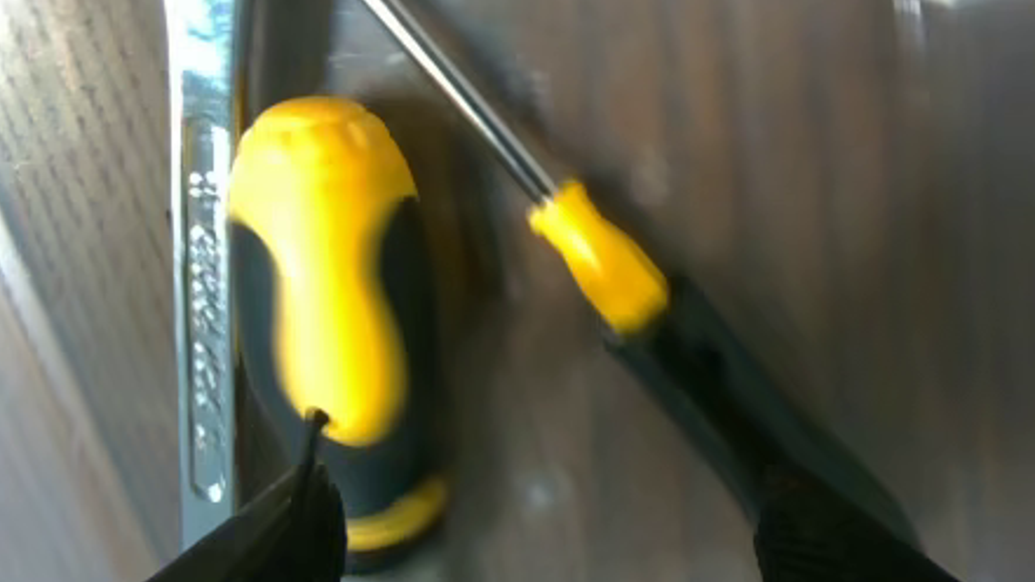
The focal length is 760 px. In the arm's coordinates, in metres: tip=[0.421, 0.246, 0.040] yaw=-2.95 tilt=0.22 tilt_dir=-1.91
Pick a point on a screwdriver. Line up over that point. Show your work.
Screwdriver: at (672, 339)
Going straight down, the gripper lands at: (516, 366)
Offset right in the picture ≈ 0.027 m
Offset up in the picture ≈ 0.008 m
Picture right, in the arm's axes = (cos(yaw), sin(yaw)) = (cos(-2.95), sin(-2.95)) = (-0.982, -0.190)
Picture up, in the arm's axes = (-sin(yaw), cos(yaw)) = (0.190, -0.982)
Move = offset right × picture right + offset up × picture up = 0.027 × (-0.982, -0.190) + 0.008 × (0.190, -0.982) = (-0.025, -0.013) m
Goal = tip + move = (0.421, 0.246) + (-0.025, -0.013) = (0.396, 0.233) m
Distance to move = √((-0.025)² + (-0.013)²) = 0.028 m
Lined up before moving (within 0.02 m)? 0.028 ≥ 0.02, so no
